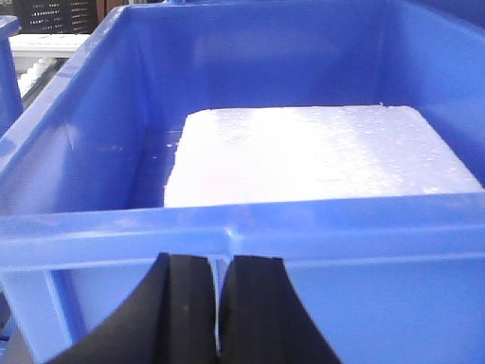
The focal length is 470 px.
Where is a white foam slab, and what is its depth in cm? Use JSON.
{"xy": [319, 154], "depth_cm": 41.2}
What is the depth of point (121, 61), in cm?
51.9
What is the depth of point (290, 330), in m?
0.09
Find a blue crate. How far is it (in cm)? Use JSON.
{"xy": [386, 292], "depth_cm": 19.9}
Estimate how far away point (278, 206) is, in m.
0.18
